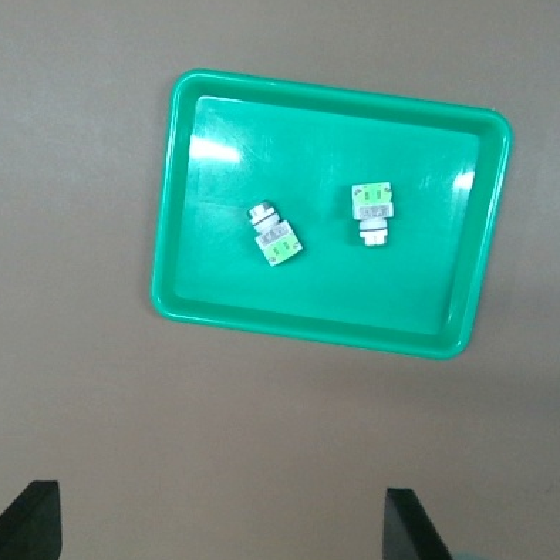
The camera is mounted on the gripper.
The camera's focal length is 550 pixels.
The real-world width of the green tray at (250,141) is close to 33.4 centimeters.
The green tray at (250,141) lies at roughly 56.6 centimeters from the camera.
